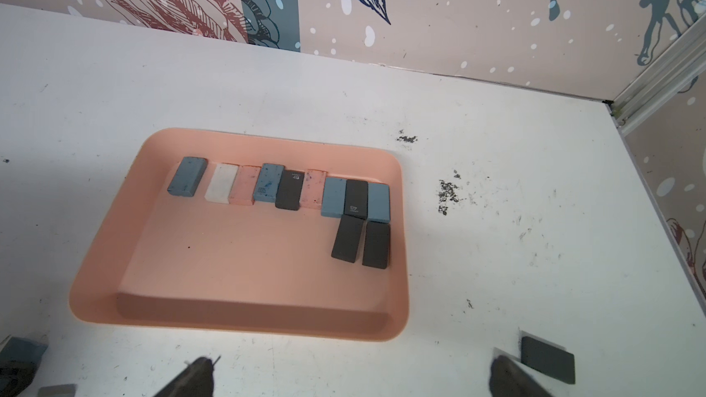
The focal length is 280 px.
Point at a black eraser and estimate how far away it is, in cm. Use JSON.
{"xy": [378, 231], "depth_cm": 29.8}
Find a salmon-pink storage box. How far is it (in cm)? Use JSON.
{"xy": [187, 262], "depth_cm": 27.2}
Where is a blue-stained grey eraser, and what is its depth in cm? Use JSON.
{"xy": [190, 170], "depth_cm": 30.9}
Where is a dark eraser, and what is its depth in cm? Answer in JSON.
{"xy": [543, 357], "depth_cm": 25.9}
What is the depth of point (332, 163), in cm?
32.6
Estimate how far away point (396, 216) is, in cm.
29.2
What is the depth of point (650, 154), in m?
0.450
